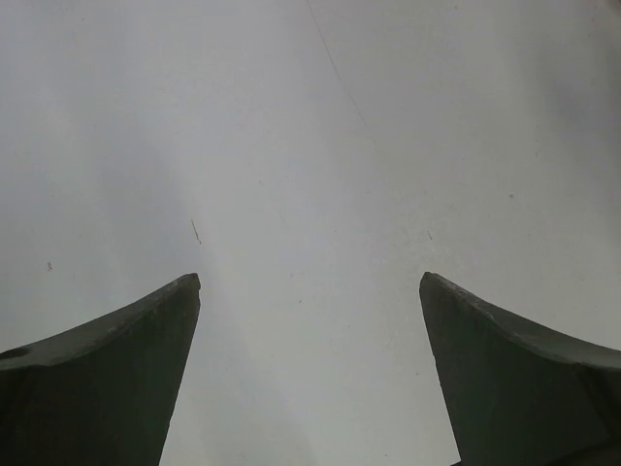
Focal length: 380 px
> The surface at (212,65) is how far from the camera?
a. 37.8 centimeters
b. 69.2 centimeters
a.
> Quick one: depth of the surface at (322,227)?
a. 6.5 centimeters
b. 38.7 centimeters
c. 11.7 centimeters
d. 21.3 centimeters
b.
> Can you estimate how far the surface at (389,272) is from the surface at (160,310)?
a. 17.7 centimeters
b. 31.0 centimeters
b.
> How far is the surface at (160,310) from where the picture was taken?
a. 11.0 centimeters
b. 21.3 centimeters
a.
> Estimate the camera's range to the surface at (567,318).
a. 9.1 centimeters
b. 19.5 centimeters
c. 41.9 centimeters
c.
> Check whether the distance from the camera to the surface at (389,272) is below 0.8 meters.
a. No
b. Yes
b.
